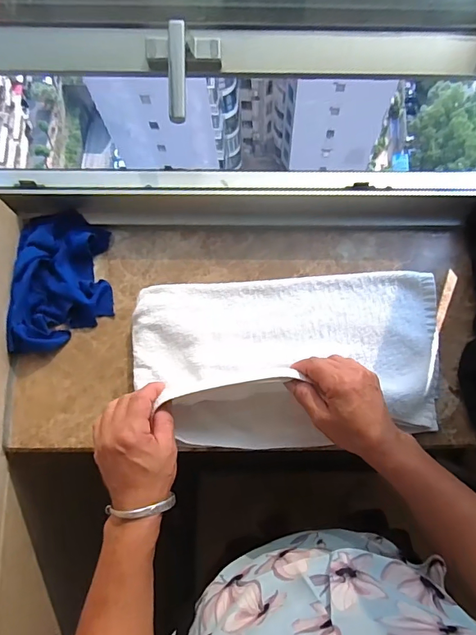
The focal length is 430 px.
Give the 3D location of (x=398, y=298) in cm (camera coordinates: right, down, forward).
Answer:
(21.3, -2.2, 55.0)

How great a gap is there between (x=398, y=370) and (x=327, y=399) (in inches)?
5.54

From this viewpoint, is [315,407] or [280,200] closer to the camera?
[315,407]

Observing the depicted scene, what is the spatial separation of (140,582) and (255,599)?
11.3 centimetres

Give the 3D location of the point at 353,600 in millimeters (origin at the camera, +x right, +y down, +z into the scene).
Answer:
(91, 221, 304)

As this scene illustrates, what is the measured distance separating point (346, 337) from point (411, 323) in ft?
0.283

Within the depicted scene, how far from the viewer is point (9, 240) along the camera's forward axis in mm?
610

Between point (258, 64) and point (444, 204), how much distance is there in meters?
0.324

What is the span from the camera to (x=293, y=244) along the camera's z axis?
0.603 m

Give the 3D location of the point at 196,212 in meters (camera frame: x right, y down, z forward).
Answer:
(-0.054, -0.144, 0.631)

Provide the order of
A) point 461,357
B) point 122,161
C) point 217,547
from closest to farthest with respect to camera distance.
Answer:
1. point 461,357
2. point 122,161
3. point 217,547

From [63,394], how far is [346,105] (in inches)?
22.01

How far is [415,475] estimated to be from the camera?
0.387 m

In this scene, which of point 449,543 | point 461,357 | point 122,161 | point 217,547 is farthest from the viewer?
point 217,547

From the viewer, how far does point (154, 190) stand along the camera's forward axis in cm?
62.6

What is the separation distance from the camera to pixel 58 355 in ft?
1.937

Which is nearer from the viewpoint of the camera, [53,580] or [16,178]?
[16,178]

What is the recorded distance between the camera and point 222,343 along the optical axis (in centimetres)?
54.2

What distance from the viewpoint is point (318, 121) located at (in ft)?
2.124

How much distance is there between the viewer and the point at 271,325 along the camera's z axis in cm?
55.0

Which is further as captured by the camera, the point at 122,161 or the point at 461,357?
the point at 122,161

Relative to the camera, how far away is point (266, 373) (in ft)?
1.559

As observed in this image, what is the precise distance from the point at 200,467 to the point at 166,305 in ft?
3.627
